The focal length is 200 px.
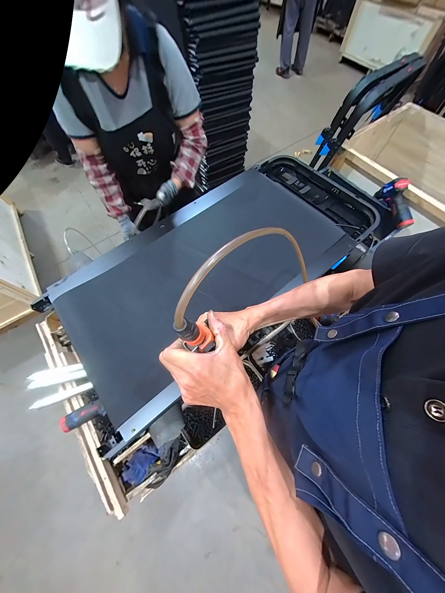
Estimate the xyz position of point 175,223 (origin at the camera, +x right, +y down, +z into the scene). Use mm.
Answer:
(-160, -250, 694)

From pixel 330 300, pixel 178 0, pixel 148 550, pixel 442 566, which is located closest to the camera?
pixel 442 566

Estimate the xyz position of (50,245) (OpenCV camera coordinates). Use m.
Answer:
(-1.556, -0.457, 1.834)

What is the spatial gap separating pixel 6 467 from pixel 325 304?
6.088ft

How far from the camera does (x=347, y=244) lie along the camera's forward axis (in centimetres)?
65.2

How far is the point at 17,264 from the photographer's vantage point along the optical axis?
1487 millimetres

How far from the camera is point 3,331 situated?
4.789 ft

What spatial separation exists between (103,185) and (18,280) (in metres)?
1.153

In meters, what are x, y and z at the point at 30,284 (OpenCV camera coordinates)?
(-1.412, -0.092, 1.495)

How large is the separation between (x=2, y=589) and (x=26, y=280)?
5.269ft

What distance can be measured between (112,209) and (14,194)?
196.6cm

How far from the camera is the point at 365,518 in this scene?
17.9cm

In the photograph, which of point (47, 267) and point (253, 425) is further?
point (47, 267)

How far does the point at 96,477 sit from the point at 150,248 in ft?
2.478

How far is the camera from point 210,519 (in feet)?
3.415

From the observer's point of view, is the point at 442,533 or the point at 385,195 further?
the point at 385,195

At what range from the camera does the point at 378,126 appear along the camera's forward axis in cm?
108.9

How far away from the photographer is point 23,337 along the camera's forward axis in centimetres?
132.0

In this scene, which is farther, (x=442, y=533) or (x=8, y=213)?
(x=8, y=213)

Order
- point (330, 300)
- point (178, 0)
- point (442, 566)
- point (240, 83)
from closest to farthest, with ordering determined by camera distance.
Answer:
point (442, 566)
point (330, 300)
point (178, 0)
point (240, 83)

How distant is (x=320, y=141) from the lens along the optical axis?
3.450ft

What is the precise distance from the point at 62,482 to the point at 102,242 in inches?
66.15

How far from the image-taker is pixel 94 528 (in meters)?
1.021
